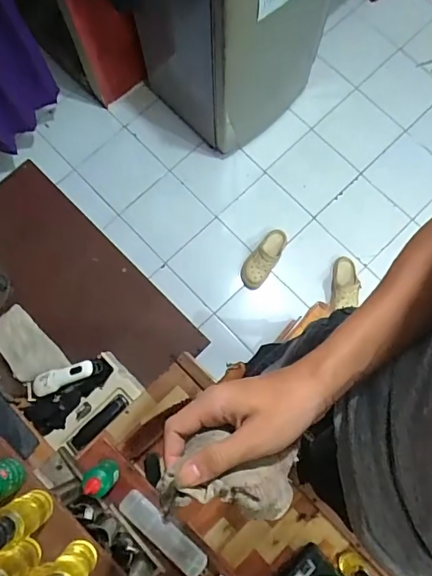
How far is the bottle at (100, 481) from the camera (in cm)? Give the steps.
Opposite edges: (84, 494), (116, 462)
Physical size ≈ 7.1 cm
Apparent size = √((116 − 84)² + (494 − 462)²) = 45 px
Focal length ≈ 450 px
Distance from the camera = focal length × physical size ÷ apparent size = 450 × 7.1 ÷ 45 = 71.0 cm
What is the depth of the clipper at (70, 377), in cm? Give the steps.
Opposite edges: (31, 392), (101, 365)
Physical size ≈ 16.8 cm
Apparent size = √((101 − 31)² + (392 − 365)²) = 75 px
Distance from the camera = focal length × physical size ÷ apparent size = 450 × 16.8 ÷ 75 = 100.8 cm
